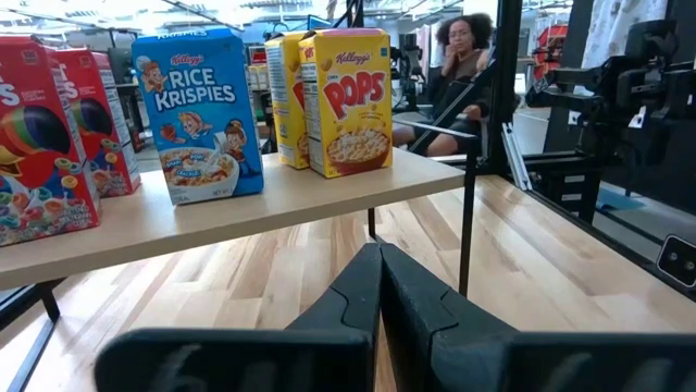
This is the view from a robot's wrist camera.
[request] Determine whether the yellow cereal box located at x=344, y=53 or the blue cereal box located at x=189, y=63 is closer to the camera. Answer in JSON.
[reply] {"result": "blue cereal box"}
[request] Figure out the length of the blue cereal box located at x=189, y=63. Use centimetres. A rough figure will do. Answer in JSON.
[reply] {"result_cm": 12}
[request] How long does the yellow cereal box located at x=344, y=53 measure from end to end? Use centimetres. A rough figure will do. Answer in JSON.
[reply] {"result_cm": 12}
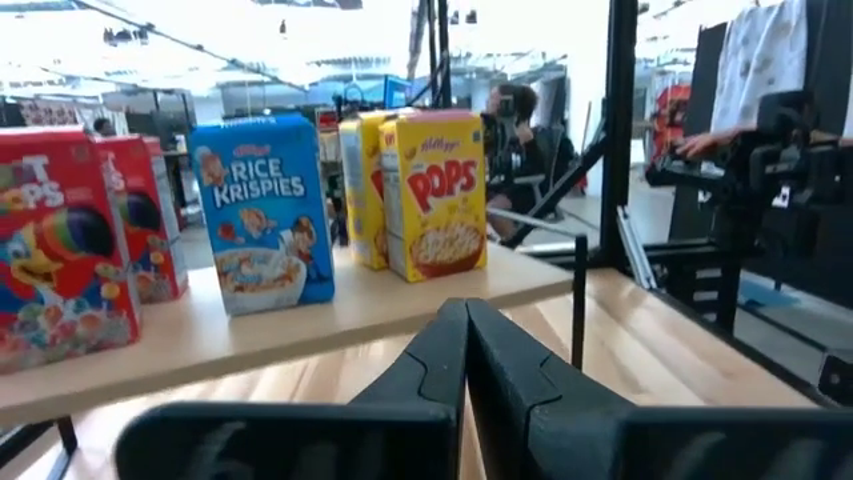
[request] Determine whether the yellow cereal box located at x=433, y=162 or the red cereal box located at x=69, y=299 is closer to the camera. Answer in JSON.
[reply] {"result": "red cereal box"}
